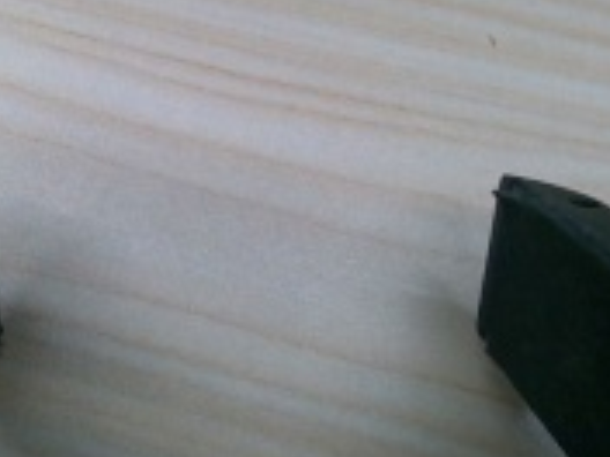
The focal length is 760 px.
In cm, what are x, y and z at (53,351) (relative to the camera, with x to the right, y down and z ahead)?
(-3.4, 1.7, 10.0)

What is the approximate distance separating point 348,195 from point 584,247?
45 millimetres

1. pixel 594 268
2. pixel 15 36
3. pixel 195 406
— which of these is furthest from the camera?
pixel 15 36

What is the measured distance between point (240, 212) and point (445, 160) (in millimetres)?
34

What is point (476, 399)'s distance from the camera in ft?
0.35

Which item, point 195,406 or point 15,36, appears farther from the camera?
point 15,36

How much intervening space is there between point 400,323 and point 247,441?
2.7 centimetres

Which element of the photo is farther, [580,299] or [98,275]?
[98,275]

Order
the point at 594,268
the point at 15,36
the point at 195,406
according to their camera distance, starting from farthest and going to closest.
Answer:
the point at 15,36, the point at 195,406, the point at 594,268

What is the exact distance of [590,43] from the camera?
13.9 cm

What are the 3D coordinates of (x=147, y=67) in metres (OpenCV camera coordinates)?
(-0.027, -0.027, 0.123)

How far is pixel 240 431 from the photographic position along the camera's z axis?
0.10 metres

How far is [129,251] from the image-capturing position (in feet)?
0.36

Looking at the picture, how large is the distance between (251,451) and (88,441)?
0.069 ft

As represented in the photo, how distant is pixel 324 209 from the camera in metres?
0.12

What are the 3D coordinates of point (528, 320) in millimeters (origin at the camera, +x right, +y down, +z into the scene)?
(23, 10, 88)

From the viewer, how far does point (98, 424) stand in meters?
0.10

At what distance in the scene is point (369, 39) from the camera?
132 mm

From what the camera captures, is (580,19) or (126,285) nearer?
(126,285)

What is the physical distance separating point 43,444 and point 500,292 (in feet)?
0.20

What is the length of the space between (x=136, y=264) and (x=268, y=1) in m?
0.06

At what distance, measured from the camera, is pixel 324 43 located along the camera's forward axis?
0.13 meters

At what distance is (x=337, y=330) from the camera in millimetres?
109
